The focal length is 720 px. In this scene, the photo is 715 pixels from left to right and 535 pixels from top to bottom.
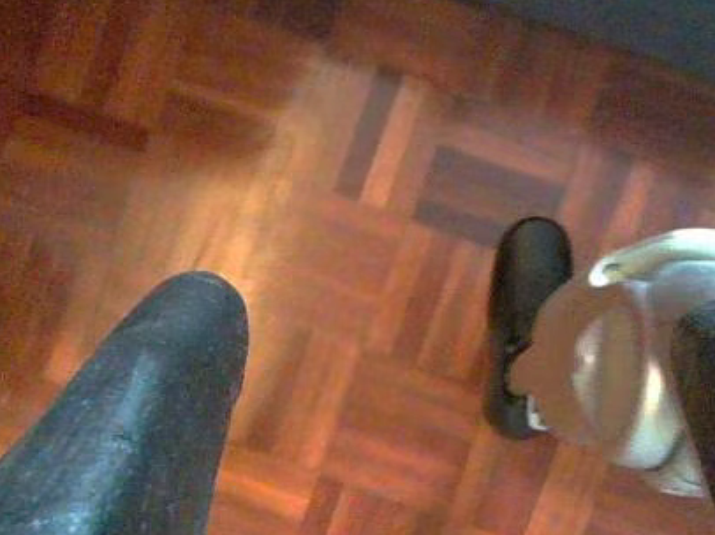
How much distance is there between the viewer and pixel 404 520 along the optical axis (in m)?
0.675

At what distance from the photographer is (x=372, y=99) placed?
67.6 cm

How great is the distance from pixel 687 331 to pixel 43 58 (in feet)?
2.360

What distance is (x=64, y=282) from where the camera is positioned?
0.693m

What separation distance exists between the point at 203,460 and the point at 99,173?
2.169 ft

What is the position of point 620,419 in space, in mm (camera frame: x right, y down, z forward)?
(103, 60, 268)

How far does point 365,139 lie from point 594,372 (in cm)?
42.7

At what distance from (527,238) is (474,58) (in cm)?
18.2

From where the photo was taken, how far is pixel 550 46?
2.150 feet

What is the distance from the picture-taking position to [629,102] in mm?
658

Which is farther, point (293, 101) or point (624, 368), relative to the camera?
point (293, 101)

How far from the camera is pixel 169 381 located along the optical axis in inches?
2.87

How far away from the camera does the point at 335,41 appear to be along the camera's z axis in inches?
26.63

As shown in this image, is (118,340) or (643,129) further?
(643,129)

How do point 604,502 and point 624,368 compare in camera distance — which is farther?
point 604,502

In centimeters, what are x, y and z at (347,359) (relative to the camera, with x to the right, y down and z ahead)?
(-0.9, 9.0, 68.1)

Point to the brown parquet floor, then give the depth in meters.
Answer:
[370,127], 0.677 meters

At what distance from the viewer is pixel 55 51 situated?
694 mm
